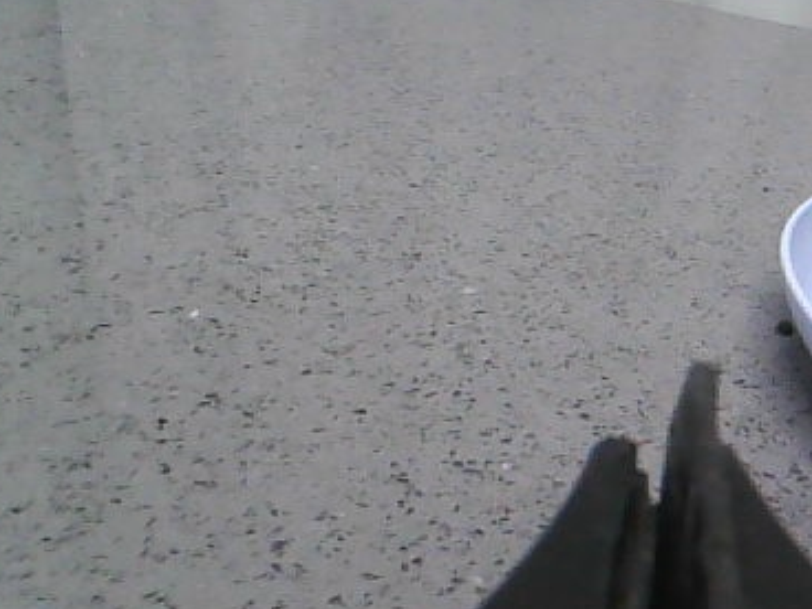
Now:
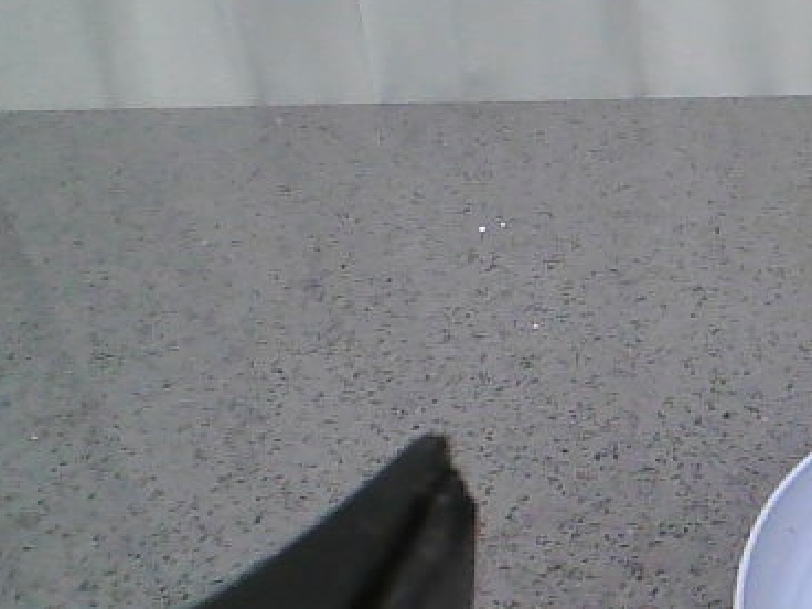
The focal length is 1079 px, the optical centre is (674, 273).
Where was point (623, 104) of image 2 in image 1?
[683, 8]
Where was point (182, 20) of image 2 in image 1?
out of view
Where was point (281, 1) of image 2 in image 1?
out of view
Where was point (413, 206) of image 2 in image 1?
[474, 16]
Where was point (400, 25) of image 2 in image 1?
out of view
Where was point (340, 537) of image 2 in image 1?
on the gripper
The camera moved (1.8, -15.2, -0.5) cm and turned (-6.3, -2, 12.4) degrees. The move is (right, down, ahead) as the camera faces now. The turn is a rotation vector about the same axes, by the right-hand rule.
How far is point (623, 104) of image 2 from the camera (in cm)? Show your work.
Match in image 1: (683, 8)
Lens distortion: small
Corrected for the turn = (683, 8) rotated by (6.3, 2, -12.4) degrees = (649, -121)
Shift in y = -121 - 104 = -225 px
Pixels from centre = -121 - 273 = -394 px
Depth = (focal length * move down - pixels from centre * move ahead) / shift = (1079 * (-15.2) - (-394) * (-0.5)) / (-225) = (-16400.8 - 197) / (-225) = -16597.8 / (-225) = 73.8 cm
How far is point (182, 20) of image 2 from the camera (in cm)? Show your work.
Match in image 1: out of view, so can't triangulate
Depth ≈ 71.9 cm
